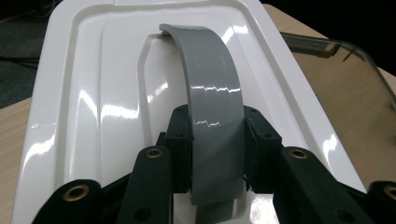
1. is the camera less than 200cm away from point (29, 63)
Yes.
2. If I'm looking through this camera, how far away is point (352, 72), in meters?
0.30m.
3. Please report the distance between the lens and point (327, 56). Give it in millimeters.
312mm.
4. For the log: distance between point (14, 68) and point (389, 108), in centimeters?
163cm.
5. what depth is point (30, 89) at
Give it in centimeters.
111cm.
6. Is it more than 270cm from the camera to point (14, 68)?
No.
